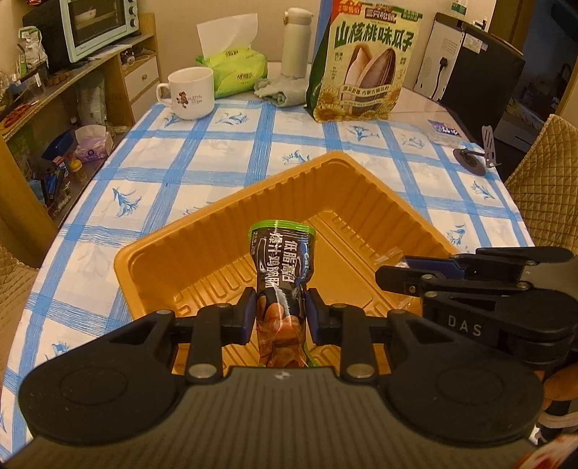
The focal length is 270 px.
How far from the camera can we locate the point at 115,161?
370 mm

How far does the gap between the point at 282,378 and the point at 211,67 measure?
559 mm

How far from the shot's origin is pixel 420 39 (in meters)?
0.819

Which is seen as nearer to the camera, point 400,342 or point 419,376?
point 419,376

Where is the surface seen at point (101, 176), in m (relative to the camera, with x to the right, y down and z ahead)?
(-0.283, -0.081, 0.348)

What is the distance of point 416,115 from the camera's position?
55.3cm

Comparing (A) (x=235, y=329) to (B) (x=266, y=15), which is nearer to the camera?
(A) (x=235, y=329)

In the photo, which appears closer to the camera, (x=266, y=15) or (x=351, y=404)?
(x=351, y=404)

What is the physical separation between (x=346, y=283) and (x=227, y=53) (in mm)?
508

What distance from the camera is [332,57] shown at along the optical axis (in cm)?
36.0

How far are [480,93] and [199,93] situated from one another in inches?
36.59

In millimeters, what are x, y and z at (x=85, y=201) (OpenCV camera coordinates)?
(-286, -38, 315)

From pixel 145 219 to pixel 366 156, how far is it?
1.139 ft

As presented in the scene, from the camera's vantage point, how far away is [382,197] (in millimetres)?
275

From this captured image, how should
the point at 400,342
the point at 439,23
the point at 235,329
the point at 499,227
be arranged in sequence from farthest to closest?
the point at 439,23 → the point at 499,227 → the point at 235,329 → the point at 400,342

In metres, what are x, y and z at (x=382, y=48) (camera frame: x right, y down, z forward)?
(0.175, -0.311, 0.367)

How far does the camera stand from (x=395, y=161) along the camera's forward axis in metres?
0.420

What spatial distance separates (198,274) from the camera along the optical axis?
10.16 inches

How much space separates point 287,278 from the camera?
0.483 ft

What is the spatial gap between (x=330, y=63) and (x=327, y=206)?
0.790 feet

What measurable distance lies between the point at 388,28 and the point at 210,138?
0.361 metres

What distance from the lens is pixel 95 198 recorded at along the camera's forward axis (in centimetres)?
32.0

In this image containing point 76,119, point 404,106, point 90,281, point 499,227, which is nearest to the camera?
point 90,281
